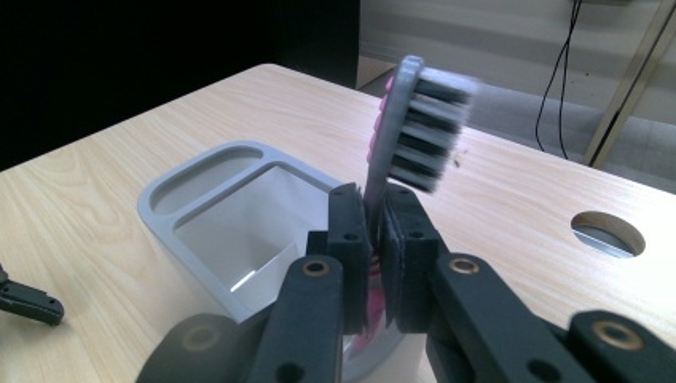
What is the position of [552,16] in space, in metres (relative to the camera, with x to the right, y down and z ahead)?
(0.715, -0.580, 1.144)

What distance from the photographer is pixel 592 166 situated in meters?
1.371

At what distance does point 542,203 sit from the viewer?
310mm

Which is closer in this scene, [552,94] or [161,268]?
[161,268]

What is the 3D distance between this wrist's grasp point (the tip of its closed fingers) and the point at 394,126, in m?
0.035

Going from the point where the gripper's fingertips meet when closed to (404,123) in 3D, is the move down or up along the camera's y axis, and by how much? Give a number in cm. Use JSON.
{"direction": "up", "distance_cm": 2.3}

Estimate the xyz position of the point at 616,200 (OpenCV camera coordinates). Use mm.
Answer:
(249, 8, 307)

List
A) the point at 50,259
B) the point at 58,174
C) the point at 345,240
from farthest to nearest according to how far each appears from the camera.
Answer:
the point at 58,174
the point at 50,259
the point at 345,240

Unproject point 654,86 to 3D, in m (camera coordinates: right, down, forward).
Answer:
(0.998, -0.327, 1.085)

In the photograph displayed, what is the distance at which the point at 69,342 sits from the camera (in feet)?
0.795

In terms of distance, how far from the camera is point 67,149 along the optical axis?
44.5 cm

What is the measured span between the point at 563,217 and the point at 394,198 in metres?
0.268

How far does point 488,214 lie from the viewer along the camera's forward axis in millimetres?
305

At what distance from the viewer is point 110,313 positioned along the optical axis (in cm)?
25.7

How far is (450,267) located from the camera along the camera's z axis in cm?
7.0

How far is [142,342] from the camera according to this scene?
0.237 meters

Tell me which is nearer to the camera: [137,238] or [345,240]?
[345,240]

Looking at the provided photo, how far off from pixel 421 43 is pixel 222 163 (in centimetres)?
150.1

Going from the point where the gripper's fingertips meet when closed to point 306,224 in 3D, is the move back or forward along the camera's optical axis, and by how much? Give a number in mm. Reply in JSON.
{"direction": "forward", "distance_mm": 109}

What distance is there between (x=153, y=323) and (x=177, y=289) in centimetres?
2.9

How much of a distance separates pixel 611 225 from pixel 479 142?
0.146m

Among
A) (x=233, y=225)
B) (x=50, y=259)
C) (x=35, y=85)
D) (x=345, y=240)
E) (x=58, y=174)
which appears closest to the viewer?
(x=345, y=240)

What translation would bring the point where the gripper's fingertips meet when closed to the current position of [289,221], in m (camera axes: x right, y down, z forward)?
(-0.041, 0.014, 0.121)

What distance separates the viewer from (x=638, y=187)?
0.316 metres

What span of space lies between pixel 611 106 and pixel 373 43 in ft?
3.251

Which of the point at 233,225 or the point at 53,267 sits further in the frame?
the point at 53,267

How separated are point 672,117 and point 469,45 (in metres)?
0.697
